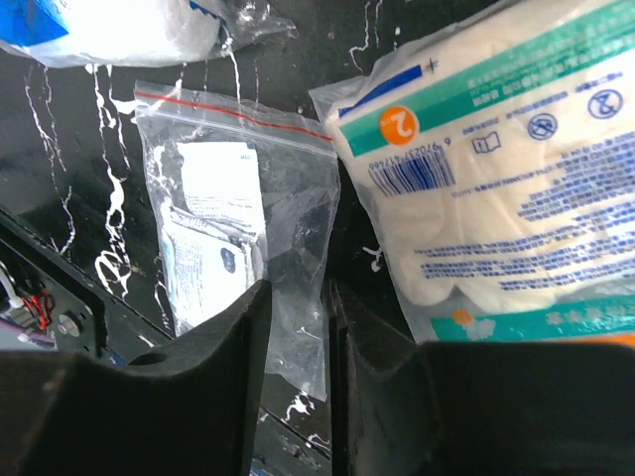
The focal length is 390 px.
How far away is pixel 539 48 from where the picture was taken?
3.07 inches

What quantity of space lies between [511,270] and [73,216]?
0.224 metres

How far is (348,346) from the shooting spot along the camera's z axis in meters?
0.083

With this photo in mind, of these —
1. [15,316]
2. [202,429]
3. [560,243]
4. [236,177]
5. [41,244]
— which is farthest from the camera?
[15,316]

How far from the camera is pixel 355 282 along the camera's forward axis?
0.146 meters

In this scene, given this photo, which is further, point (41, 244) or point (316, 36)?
point (41, 244)

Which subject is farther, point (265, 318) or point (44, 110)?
point (44, 110)

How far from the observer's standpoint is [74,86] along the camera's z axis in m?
0.170

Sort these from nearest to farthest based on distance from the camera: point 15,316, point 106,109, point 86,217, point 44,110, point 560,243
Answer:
point 560,243, point 106,109, point 44,110, point 86,217, point 15,316

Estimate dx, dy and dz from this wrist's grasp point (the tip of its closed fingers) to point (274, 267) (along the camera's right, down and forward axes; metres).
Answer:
(-0.010, -0.006, 0.008)

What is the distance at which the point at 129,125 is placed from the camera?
16.5 cm

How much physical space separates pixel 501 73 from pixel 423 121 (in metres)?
0.019

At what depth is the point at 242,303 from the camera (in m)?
0.111

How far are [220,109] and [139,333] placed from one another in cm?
17.6

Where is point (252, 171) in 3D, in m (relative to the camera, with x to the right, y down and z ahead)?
(-0.024, -0.026, 0.142)

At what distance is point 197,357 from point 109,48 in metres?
0.098

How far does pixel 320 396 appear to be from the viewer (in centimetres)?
18.6

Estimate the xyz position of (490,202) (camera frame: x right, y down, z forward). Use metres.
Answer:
(0.043, -0.010, 0.097)

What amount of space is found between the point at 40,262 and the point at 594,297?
0.310 meters

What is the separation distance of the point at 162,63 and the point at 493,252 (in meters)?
0.118

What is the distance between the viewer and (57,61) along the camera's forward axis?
5.19 inches

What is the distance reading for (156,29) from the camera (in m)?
0.105

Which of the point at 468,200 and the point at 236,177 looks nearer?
the point at 468,200

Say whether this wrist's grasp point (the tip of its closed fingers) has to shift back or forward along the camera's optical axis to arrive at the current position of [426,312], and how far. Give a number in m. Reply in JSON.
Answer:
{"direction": "back", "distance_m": 0.020}

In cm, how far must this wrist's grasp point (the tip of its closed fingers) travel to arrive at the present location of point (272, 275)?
1.5

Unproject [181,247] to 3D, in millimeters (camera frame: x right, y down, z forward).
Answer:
(-62, 3, 176)

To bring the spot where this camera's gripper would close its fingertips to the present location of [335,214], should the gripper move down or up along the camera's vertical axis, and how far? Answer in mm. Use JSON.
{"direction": "up", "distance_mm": 26}
